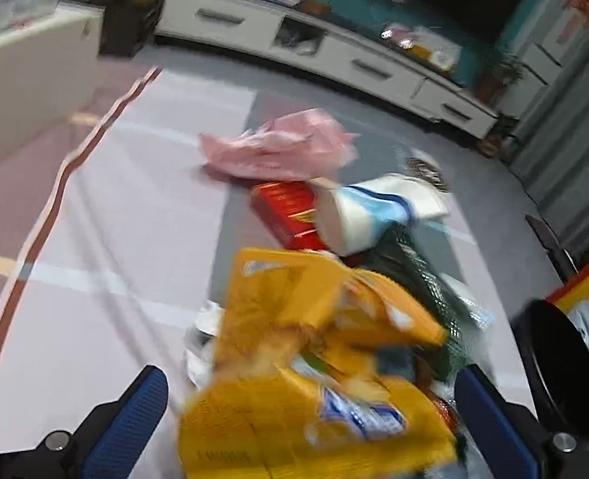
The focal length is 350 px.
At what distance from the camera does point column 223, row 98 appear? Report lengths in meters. 0.448 m
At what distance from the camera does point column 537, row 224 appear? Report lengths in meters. 1.833 m
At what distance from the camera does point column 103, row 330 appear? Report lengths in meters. 0.196 m
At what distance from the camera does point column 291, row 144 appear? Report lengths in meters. 0.293 m
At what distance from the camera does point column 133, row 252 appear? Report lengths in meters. 0.244 m
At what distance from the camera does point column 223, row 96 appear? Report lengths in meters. 0.453 m
